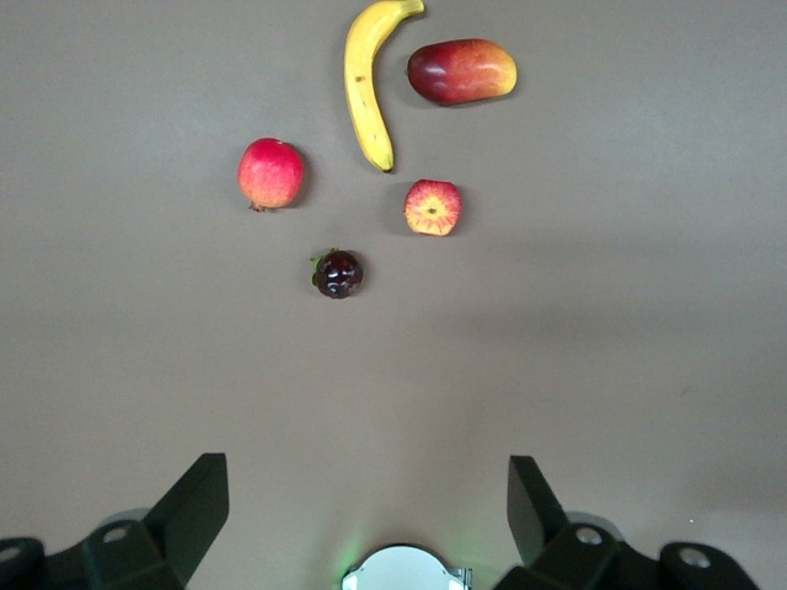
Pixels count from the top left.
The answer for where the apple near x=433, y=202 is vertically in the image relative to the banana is down.
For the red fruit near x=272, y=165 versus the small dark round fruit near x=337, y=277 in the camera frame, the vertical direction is up.
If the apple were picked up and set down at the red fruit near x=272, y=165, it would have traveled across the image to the left.
